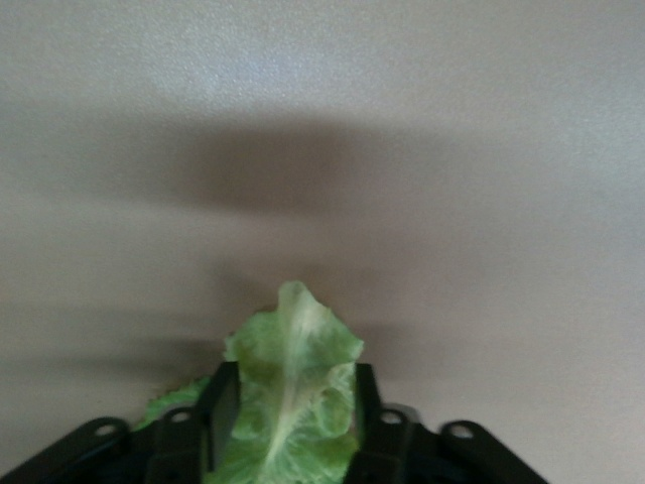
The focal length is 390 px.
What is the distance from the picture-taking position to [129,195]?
14.3 centimetres

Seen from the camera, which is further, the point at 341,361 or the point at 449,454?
the point at 341,361

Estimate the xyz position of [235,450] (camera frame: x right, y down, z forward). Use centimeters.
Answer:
(-3.7, 8.6, 16.1)

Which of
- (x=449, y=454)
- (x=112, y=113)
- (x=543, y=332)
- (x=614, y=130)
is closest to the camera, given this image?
(x=449, y=454)

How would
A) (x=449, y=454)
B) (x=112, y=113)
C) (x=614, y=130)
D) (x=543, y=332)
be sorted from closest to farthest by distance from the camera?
(x=449, y=454), (x=112, y=113), (x=614, y=130), (x=543, y=332)

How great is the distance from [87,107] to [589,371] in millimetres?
251

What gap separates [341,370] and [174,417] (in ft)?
0.201

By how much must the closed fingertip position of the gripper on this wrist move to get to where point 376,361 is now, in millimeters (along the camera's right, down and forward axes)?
(34, -6, 14)

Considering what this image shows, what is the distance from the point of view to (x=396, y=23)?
0.444ft

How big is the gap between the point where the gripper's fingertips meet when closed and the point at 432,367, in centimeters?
6.5

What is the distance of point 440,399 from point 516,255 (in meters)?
0.079

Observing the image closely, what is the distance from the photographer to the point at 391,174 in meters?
0.152

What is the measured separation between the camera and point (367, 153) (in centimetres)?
14.8

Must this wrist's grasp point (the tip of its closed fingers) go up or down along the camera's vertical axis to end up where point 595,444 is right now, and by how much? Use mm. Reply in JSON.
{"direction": "down", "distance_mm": 51}

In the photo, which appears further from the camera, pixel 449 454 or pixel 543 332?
pixel 543 332

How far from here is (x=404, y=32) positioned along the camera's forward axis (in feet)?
0.448

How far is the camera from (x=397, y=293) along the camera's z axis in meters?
0.169

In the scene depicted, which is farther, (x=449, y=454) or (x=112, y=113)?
(x=112, y=113)

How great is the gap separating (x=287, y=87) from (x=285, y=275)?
0.072 meters

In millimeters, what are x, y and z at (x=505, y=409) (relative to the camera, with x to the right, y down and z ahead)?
(92, 85, 197)

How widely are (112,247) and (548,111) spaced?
177 millimetres

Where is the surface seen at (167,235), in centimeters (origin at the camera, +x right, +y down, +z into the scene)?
(-6.0, -0.3, 14.9)

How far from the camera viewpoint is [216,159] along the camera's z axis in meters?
0.142

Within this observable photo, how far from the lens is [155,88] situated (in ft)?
0.435

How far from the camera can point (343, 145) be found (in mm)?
146

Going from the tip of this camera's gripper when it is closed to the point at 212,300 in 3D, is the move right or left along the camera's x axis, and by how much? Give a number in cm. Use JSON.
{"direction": "left", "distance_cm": 3.5}

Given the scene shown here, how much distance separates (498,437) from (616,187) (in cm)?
13.5
